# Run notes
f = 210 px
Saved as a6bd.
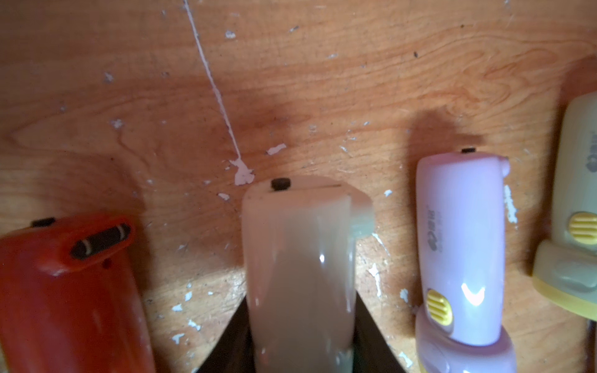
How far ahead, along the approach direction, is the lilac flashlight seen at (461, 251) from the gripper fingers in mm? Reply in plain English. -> Counting only the direction the gripper points, the lilac flashlight seen at (461, 251) is ahead of the jaw tips by 13 mm.
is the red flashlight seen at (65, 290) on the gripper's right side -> nope
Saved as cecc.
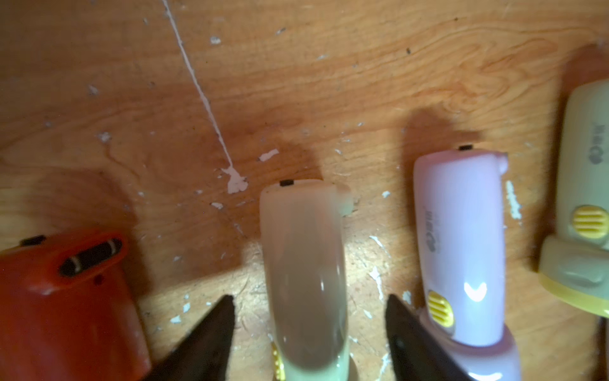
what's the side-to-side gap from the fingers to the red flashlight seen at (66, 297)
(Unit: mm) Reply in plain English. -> The left-right offset of the red flashlight seen at (66, 297) with respect to the end effector is 82 mm left.
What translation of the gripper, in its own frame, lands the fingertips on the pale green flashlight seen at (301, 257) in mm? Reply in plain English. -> The move that takes the tool tip to the pale green flashlight seen at (301, 257), in its own frame, is 3 mm left, 28 mm up and 2 mm back.
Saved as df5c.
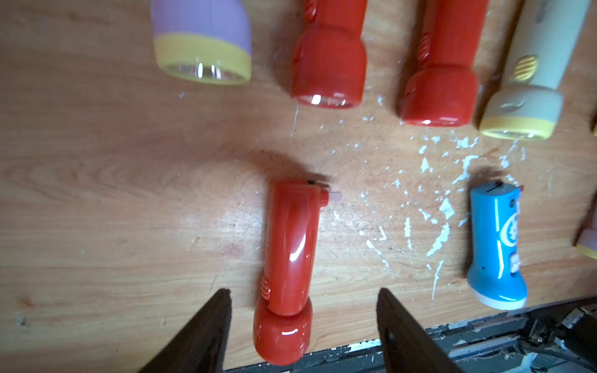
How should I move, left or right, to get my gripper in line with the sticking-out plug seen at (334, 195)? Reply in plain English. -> Horizontally, the sticking-out plug seen at (334, 195) is offset from the gripper to the right.
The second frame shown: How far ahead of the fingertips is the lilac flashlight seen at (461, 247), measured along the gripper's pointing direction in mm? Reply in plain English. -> In the gripper's forward direction, the gap from the tips to the lilac flashlight seen at (461, 247) measures 14 mm.
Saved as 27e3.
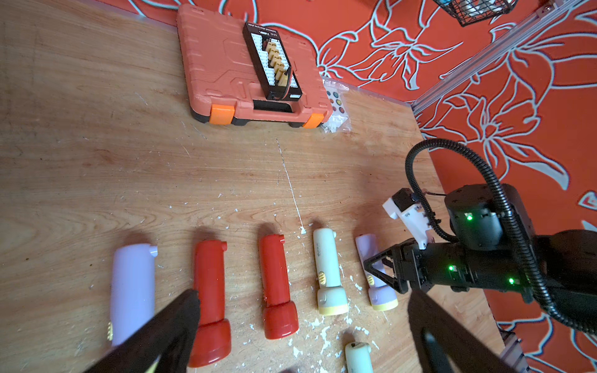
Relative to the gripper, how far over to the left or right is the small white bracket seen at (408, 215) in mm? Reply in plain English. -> Centering the tool tip on the small white bracket seen at (408, 215) calls for a sideways translation of 169 mm right.
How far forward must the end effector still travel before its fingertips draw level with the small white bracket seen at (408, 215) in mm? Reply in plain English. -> Moving straight along its axis, the tool tip reaches the level of the small white bracket seen at (408, 215) after 209 mm.
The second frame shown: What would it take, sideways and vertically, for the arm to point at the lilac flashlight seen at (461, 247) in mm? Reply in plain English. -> The alignment correction needed for the lilac flashlight seen at (461, 247) in the gripper's frame is 72 mm right and 18 mm up.
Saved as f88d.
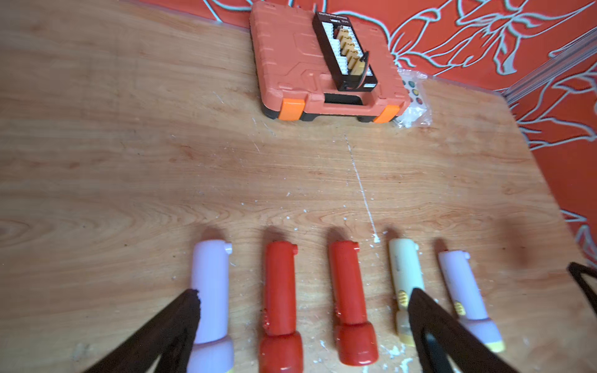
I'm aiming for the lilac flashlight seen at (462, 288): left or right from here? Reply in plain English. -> From the hand's current position, the lilac flashlight seen at (462, 288) is to the right.
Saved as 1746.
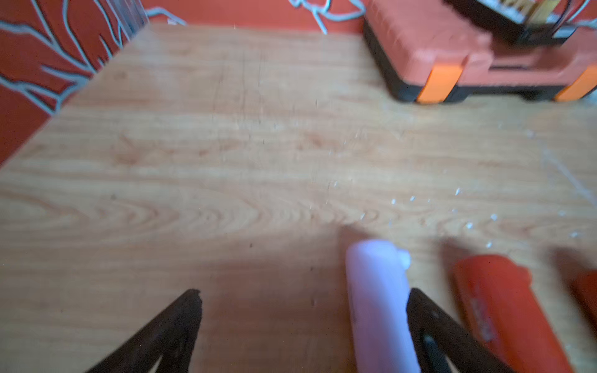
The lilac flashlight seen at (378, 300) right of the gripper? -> yep
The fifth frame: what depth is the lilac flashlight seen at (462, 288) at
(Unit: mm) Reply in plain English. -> The lilac flashlight seen at (462, 288) has a depth from the camera of 301 mm.
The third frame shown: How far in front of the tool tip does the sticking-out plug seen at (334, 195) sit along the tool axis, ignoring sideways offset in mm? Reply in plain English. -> The forward distance from the fingertips along the tool axis to the sticking-out plug seen at (334, 195) is 90 mm.
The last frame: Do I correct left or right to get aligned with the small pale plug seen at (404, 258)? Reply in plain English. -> To grasp the small pale plug seen at (404, 258), the jaws have to slide right.
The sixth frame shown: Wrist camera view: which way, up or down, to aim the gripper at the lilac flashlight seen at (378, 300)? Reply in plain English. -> For the jaws to point directly at the lilac flashlight seen at (378, 300), the camera frame direction is down.
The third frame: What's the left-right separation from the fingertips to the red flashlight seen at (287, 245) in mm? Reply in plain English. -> The lateral shift required before the jaws line up with the red flashlight seen at (287, 245) is 9 mm left.
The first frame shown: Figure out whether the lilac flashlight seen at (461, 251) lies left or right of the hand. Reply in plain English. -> The lilac flashlight seen at (461, 251) lies to the gripper's right.
